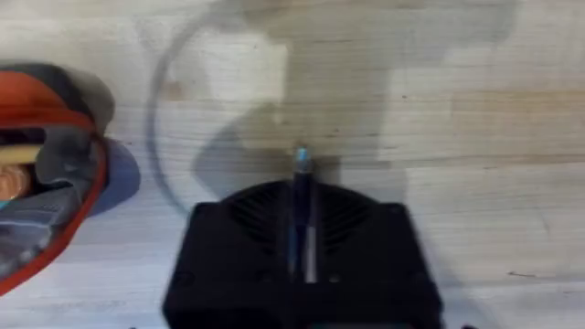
Between the spot at <483, 295> and the spot at <417, 147>, the one lying at greater depth is the spot at <483, 295>.
The actual distance between the spot at <27, 69> and the spot at <525, 68> is close to 27.2 centimetres.
Relative to the camera, the spot at <27, 69> sits at a depth of 17.7 centimetres.
The estimated distance from the spot at <47, 185> to the spot at <483, 295> is 28.0 centimetres.
The spot at <525, 68> is at a depth of 18.8 centimetres.
The distance between the lens and the spot at <47, 185> is 17.3 centimetres.
A string stretched from the spot at <417, 147> to the spot at <429, 90> would measure 3.4 centimetres.
